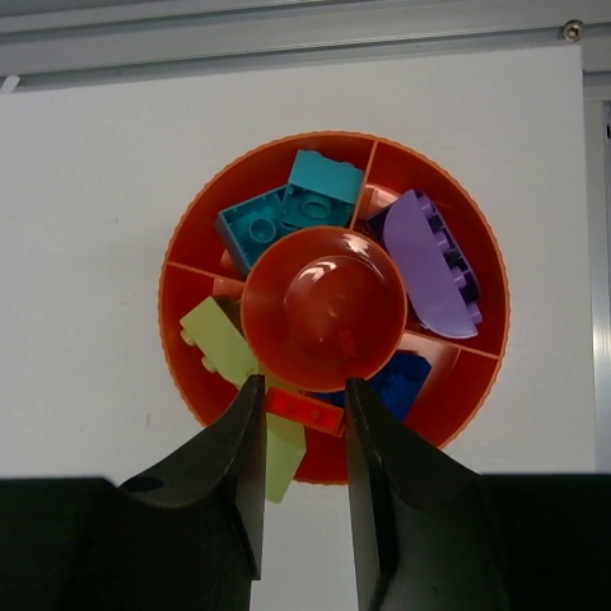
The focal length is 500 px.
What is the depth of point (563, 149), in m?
0.29
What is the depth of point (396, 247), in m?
0.20
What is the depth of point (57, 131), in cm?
31.9
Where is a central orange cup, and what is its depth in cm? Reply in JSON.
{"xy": [323, 306], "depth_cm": 21.2}
